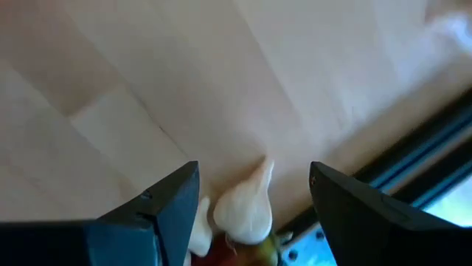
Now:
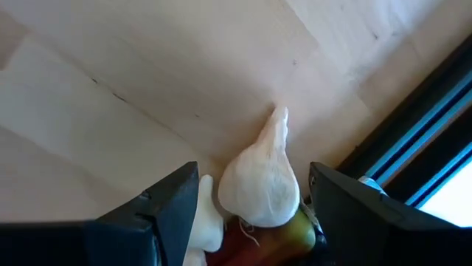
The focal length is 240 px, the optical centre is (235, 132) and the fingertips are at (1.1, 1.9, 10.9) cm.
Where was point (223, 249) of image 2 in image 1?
[206, 257]
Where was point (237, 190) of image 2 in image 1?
[229, 211]
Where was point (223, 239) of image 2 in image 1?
[209, 248]
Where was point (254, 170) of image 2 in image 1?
[243, 199]
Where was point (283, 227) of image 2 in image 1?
[255, 247]
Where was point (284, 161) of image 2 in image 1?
[266, 198]
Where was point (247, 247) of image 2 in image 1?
[225, 258]
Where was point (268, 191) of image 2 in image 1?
[251, 217]
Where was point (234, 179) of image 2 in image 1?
[227, 203]
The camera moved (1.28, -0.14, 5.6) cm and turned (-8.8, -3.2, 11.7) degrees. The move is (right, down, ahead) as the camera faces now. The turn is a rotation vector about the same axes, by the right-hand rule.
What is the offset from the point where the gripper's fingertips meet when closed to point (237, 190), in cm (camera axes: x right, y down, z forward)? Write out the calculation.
In image 1: (229, 211)
Lens distortion: small
Without the rotation = (229, 211) rotated by (8.8, 3.2, -11.7) degrees = (254, 170)
Disparity in y = 170 - 190 = -20 px
Pixels from centre = 170 - 132 = 38 px
Depth = (focal length * move down - pixels from centre * move ahead) / disparity = (240 * (-0.14) - 38 * 5.6) / (-20) = (-33.6 - 212.8) / (-20) = -246.4 / (-20) = 12.3 cm
Right of the camera = (x - centre x) * depth / focal length = (237 - 235) * 12.3 / 240 = 0.1 cm
Down from the camera = (y - centre y) * depth / focal length = (190 - 132) * 12.3 / 240 = 3.0 cm
From the fingertips = (right, down, depth) - fingertips = (0.1, 3.0, 12.3) - (1.1, 1.9, 10.9) = (-1.0, 1.1, 1.4) cm
Would closing now pinch that exact spot? maybe
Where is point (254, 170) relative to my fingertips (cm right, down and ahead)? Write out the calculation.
In image 1: (243, 199)
Lens distortion: small
Without the rotation = (243, 199) rotated by (8.8, 3.2, -11.7) degrees = (265, 157)
Disparity in y = 157 - 170 = -13 px
Pixels from centre = 157 - 132 = 25 px
Depth = (focal length * move down - pixels from centre * move ahead) / disparity = (240 * (-0.14) - 25 * 5.6) / (-13) = (-33.6 - 140) / (-13) = -173.6 / (-13) = 13.4 cm
Right of the camera = (x - centre x) * depth / focal length = (254 - 235) * 13.4 / 240 = 1.1 cm
Down from the camera = (y - centre y) * depth / focal length = (170 - 132) * 13.4 / 240 = 2.1 cm
From the fingertips = (right, down, depth) - fingertips = (1.1, 2.1, 13.4) - (1.1, 1.9, 10.9) = (0.0, 0.2, 2.5) cm
Would closing now pinch that exact spot? no
